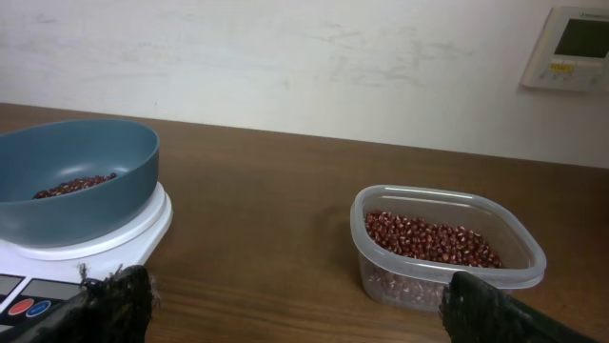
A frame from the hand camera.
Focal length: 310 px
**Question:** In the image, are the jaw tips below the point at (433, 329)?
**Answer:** No

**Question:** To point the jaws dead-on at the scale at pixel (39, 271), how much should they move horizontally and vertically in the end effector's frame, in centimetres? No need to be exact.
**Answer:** 23 to the left; 12 down

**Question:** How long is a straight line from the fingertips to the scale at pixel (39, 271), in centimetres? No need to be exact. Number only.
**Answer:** 29

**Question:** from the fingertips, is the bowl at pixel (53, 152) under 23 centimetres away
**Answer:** No

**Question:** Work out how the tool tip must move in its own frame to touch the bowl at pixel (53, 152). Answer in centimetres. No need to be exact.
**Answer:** 28 to the left; 5 down; 25 forward

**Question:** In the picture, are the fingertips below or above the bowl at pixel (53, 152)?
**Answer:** Below

